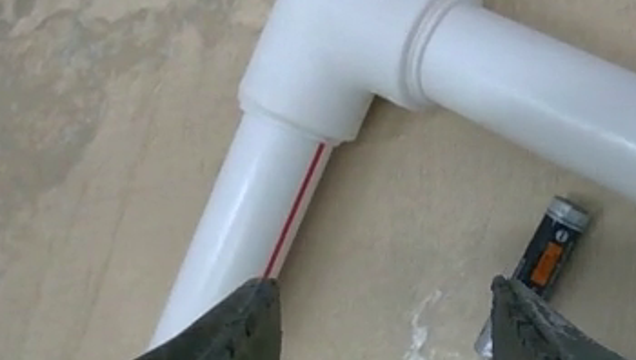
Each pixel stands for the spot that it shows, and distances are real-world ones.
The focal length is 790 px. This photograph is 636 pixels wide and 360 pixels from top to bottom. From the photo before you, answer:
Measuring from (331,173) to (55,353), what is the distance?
0.128m

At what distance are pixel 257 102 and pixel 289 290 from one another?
60mm

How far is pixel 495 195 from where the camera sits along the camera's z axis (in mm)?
197

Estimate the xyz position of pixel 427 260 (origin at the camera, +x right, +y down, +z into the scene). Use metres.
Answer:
(0.029, 0.021, 0.206)

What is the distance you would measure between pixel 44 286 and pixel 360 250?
133 mm

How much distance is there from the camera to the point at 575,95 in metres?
0.160

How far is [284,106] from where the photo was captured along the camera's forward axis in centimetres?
19.7

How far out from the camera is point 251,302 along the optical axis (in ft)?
0.410

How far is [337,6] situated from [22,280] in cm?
17.6

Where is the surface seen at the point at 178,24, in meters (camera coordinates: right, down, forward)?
(-0.045, -0.052, 0.266)

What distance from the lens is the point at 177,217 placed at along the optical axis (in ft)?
0.849

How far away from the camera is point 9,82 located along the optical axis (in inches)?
12.36

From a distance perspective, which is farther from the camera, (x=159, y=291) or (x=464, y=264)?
(x=159, y=291)

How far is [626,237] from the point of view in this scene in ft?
0.582

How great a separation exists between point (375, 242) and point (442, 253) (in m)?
0.021

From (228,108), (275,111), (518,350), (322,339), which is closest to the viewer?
(518,350)

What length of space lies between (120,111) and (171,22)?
3.6cm

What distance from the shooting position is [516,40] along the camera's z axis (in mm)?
169

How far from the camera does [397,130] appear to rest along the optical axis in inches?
8.47

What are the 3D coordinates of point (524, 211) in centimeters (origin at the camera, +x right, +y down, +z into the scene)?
(5.1, 0.8, 19.2)

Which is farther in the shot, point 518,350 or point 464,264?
point 464,264

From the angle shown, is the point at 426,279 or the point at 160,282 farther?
the point at 160,282

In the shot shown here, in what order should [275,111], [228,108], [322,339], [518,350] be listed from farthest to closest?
[228,108] → [322,339] → [275,111] → [518,350]
